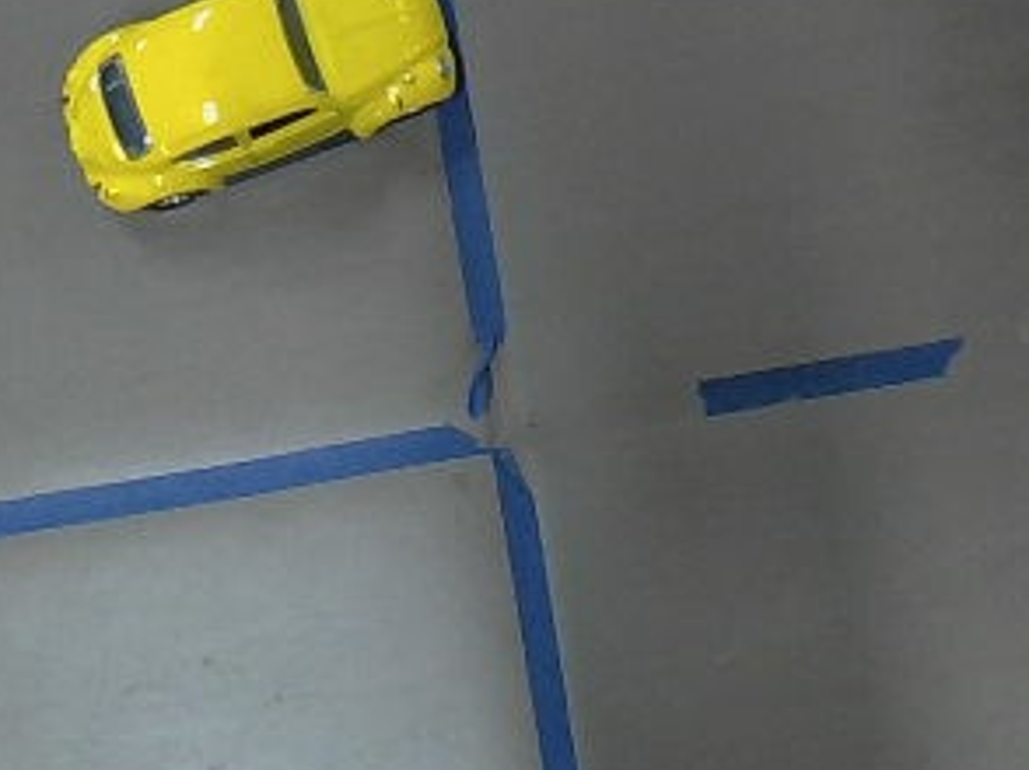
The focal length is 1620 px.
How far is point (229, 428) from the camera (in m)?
0.468
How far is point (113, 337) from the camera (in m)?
0.467
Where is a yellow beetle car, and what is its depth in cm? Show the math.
Location: (253, 78)
Opposite edges: (75, 147), (438, 7)
Size in pixels = sqrt((438 - 75)^2 + (147 - 7)^2) = 389 px
Physical size ≈ 10.4 cm
Depth = focal length * physical size / size in pixels = 1620 * 10.4 / 389 = 43.3 cm
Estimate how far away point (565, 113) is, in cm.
45.6
